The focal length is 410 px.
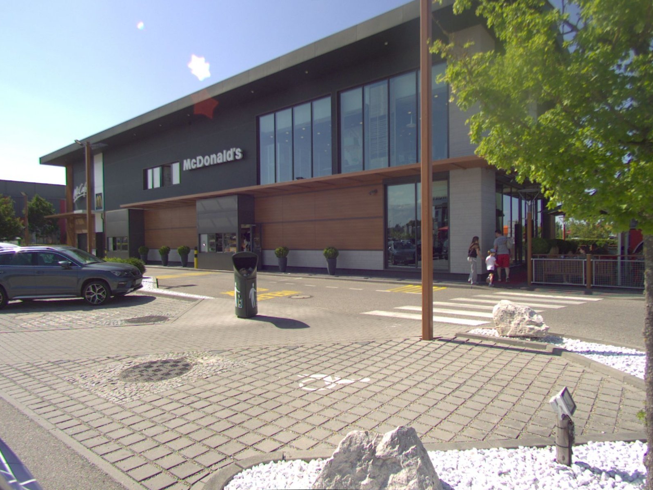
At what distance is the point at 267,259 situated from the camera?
20732mm

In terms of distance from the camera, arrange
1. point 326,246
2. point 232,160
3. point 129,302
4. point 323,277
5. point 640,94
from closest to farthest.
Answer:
point 640,94 → point 129,302 → point 323,277 → point 326,246 → point 232,160

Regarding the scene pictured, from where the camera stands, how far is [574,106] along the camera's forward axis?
2438 mm

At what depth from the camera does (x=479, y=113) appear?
2703 millimetres

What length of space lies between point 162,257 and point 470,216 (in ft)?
62.4

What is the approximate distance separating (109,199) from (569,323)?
1308 inches

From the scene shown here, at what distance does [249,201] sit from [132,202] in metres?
13.2

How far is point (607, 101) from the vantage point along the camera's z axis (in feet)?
7.94

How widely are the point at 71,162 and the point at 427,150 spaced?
38297mm

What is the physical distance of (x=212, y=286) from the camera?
1528cm

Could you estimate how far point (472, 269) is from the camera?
13.6 meters

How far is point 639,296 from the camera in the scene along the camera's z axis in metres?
10.7

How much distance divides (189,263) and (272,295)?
14.3m

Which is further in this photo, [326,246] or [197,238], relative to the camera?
[197,238]

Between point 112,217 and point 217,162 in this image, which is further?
point 112,217

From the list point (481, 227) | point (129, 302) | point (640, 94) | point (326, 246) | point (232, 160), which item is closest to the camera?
point (640, 94)

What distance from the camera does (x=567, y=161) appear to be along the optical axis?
7.40ft

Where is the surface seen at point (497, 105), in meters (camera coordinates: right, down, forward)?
(0.94, -0.75, 2.27)

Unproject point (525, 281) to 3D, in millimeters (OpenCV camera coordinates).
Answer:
(6821, 1208, 14096)

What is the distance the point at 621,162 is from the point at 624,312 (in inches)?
311

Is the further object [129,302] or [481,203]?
[481,203]

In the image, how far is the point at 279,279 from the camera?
1773cm

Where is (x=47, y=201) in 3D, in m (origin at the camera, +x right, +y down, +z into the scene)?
(-50.22, -7.68, 72.06)
